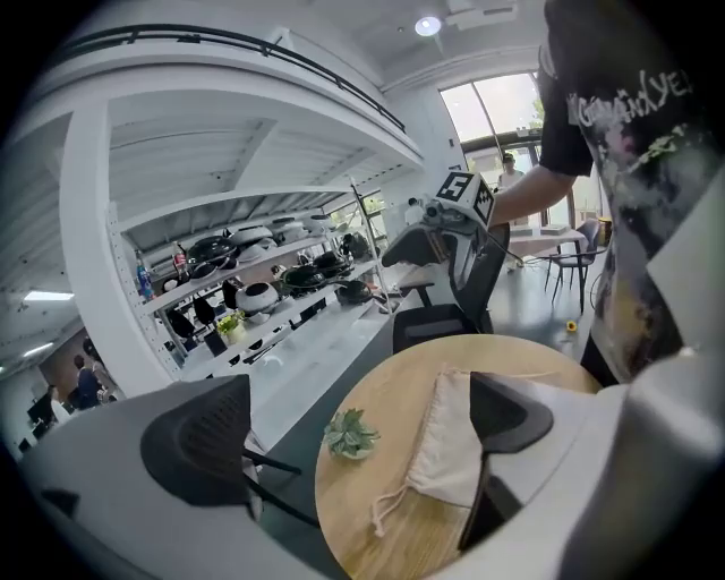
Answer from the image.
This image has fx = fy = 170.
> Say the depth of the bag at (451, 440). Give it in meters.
0.219 meters.
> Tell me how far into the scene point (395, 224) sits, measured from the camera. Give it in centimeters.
436.7 centimeters.
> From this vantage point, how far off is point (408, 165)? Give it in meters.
3.365 meters.
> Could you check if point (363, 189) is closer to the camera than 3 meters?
No.
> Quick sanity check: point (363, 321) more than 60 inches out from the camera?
Yes.
